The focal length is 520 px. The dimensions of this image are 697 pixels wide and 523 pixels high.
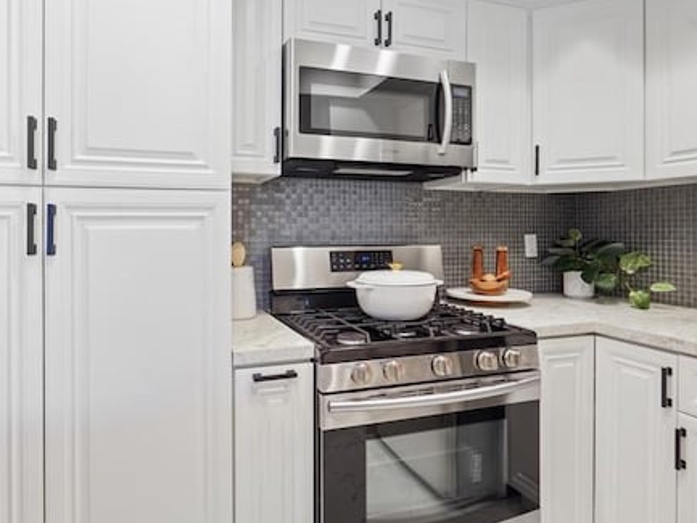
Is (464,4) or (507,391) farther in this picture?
(464,4)

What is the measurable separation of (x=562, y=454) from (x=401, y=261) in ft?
3.14

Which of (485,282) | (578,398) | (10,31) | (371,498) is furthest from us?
(485,282)

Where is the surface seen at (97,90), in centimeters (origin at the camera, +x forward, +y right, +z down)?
(127, -65, -44)

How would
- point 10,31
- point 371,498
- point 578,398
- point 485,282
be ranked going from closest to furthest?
point 10,31
point 371,498
point 578,398
point 485,282

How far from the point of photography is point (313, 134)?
1.80m

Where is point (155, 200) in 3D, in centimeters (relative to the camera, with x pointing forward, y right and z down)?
(135, -52, -16)

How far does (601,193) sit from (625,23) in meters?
0.88

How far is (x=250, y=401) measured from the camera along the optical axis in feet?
4.85

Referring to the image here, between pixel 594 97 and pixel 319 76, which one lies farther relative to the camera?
pixel 594 97

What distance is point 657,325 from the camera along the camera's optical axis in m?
1.91

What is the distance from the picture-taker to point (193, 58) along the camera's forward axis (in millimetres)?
1372

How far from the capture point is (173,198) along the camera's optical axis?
4.48ft

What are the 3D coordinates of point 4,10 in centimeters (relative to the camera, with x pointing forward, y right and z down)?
(116, -82, -60)

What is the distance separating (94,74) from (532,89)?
1.81 m

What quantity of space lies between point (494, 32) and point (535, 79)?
0.91 ft

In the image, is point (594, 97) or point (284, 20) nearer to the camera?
point (284, 20)

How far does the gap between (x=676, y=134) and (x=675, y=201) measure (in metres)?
0.46

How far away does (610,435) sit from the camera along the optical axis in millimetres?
1944

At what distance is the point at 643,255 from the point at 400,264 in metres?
1.19

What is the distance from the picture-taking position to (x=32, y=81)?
1.20 metres

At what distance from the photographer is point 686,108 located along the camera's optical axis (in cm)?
203

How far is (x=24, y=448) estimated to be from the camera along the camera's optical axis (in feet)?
4.05
